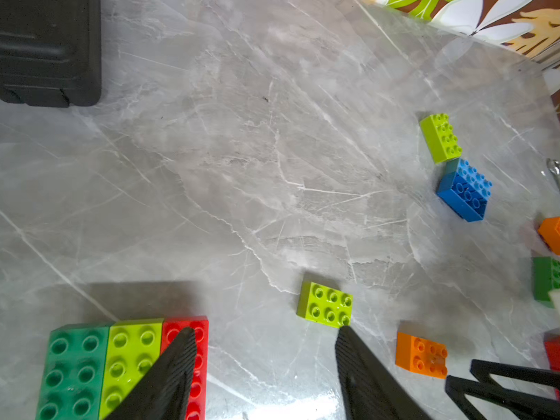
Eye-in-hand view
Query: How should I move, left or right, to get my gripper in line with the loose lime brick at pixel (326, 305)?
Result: right
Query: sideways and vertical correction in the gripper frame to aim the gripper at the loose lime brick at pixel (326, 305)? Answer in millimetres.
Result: right by 58 / down by 91
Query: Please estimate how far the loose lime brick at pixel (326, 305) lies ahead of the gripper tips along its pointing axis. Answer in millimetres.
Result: 98
